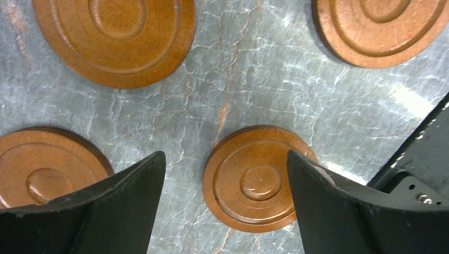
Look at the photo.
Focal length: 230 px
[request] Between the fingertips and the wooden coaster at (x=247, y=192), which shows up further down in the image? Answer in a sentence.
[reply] In the image, the wooden coaster at (x=247, y=192) appears further down.
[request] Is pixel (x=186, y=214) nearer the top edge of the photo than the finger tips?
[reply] No.
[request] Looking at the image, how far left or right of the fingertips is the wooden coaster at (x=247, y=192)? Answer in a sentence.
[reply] The left/right gap between the gripper fingers and the wooden coaster at (x=247, y=192) measures 2 centimetres to the right.
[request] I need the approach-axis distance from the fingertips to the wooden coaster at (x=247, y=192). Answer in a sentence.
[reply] The gripper's remaining advance to be level with the wooden coaster at (x=247, y=192) is 1 centimetre.
